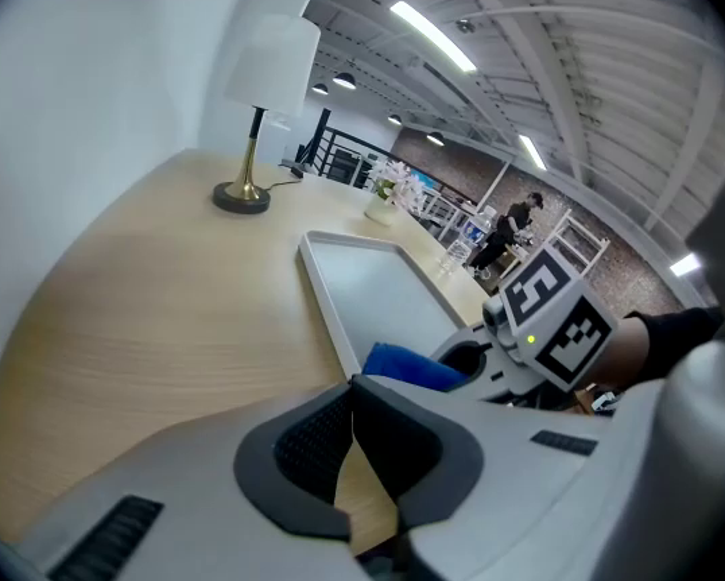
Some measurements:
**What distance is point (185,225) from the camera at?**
27 centimeters.

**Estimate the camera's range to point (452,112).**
406 centimeters.

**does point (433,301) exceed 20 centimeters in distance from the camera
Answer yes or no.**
Yes.

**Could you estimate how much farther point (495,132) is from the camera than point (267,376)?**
367 centimeters.

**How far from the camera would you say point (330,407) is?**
8 centimeters.

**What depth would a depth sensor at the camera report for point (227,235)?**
30 centimeters.

